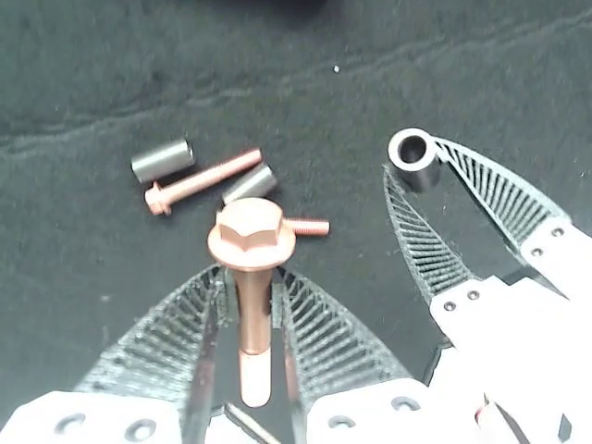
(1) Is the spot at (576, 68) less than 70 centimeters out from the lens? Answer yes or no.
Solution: yes
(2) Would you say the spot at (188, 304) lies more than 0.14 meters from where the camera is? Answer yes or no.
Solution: no
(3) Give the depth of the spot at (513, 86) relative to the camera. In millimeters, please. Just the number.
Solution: 297
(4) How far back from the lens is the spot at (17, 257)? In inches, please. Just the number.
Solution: 11.0
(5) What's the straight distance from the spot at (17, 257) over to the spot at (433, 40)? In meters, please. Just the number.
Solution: 0.321
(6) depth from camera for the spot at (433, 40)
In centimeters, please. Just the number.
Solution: 29.4
